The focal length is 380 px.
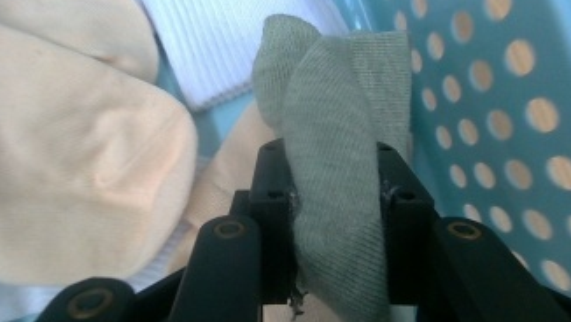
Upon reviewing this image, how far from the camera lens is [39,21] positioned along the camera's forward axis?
0.132 m

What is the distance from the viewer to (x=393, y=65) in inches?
4.20

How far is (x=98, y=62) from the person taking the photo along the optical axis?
0.131 m

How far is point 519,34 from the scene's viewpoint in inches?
3.52

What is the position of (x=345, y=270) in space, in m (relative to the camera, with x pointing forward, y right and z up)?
(0.076, 0.012, -0.022)

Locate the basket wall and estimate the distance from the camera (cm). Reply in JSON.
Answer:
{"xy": [510, 76], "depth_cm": 9.6}

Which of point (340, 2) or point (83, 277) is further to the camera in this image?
point (340, 2)

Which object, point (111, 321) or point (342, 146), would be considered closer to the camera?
point (111, 321)

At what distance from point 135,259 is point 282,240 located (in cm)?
7.2

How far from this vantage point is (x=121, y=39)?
0.453 ft

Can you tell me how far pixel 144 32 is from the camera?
0.143 m

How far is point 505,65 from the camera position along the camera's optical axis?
96mm

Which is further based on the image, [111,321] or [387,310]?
[387,310]

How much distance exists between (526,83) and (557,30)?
1.5 centimetres

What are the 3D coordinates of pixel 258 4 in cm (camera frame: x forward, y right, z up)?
(14.9, -1.1, 6.2)

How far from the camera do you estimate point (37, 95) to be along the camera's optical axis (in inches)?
4.99

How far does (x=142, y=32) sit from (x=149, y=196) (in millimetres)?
62

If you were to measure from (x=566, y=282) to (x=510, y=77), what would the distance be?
0.058 m
